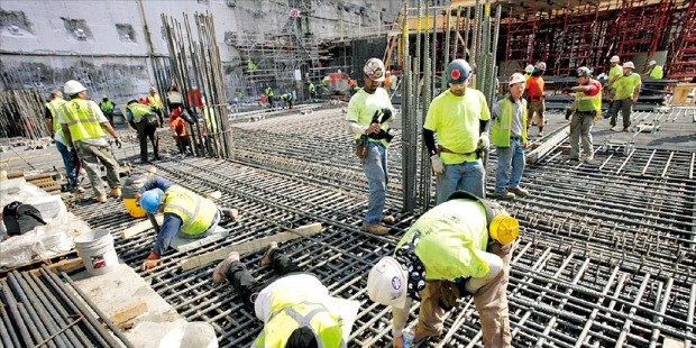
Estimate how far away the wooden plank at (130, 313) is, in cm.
272.3
